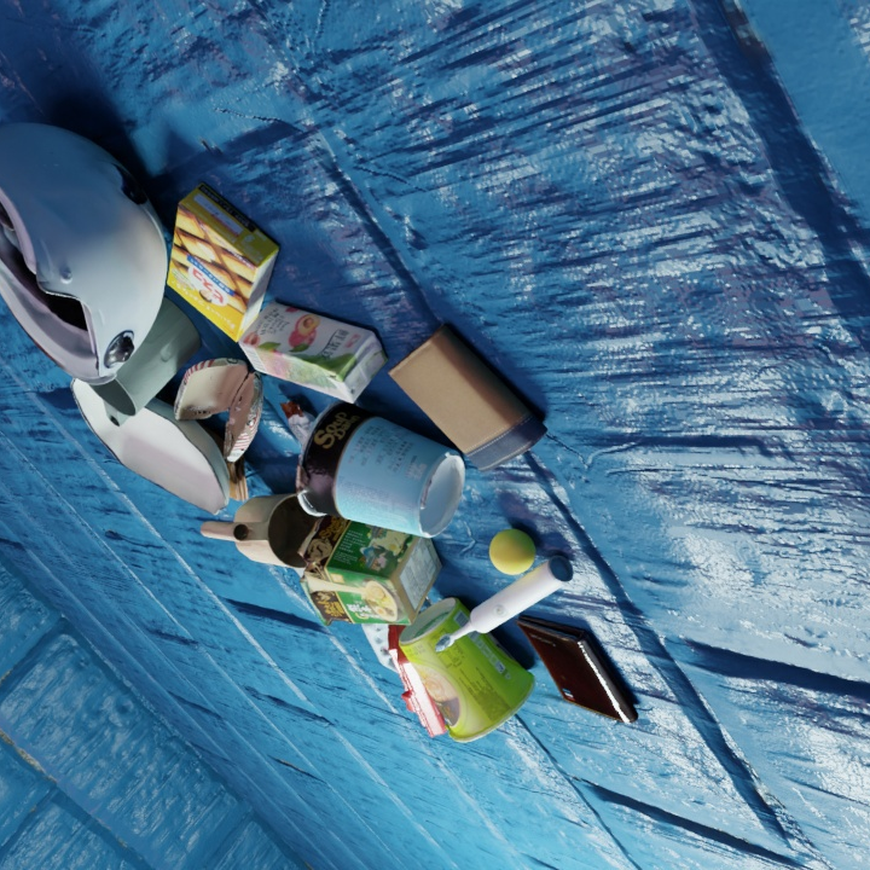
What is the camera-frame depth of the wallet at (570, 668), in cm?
110.1
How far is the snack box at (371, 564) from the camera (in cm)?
113.7
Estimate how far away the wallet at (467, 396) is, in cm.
86.1
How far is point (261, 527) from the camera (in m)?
1.222
